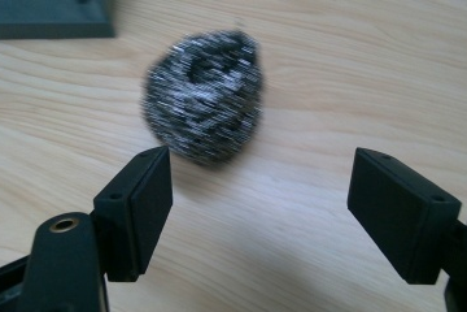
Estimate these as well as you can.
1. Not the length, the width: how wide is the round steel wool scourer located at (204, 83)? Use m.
0.055m wide.
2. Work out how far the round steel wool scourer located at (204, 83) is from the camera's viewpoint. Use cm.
Estimated at 12.6cm.
